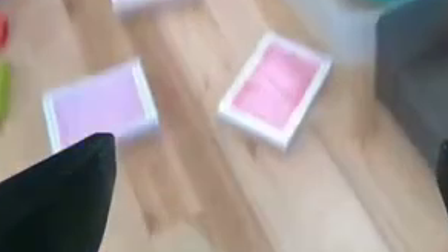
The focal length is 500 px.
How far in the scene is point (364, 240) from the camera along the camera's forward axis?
0.380 metres

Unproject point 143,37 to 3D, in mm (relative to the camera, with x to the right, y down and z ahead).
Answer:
(-79, -87, 486)

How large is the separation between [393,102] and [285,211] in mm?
123

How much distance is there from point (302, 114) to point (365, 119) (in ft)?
0.187

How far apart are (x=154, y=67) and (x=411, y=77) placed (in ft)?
0.769

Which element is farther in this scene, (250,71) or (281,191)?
(250,71)

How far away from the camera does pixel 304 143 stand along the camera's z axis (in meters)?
0.419

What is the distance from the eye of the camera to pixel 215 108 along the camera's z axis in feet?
1.450

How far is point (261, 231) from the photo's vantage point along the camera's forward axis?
390mm

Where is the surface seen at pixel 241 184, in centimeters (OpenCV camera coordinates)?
(1.4, 4.6, 40.8)

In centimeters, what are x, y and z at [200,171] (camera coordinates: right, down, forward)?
(-1.9, 3.6, 41.7)

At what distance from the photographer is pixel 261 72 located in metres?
0.432

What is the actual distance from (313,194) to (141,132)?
15.2 centimetres

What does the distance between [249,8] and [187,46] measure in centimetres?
7.4

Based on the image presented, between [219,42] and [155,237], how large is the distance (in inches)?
7.44

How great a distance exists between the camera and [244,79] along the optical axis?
43.2cm

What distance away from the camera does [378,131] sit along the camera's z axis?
16.42 inches

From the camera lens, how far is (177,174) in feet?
1.370

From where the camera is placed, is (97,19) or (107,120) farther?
(97,19)

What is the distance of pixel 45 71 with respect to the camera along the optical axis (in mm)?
478

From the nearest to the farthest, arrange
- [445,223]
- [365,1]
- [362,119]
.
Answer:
[445,223]
[362,119]
[365,1]

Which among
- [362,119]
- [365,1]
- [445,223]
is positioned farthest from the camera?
[365,1]
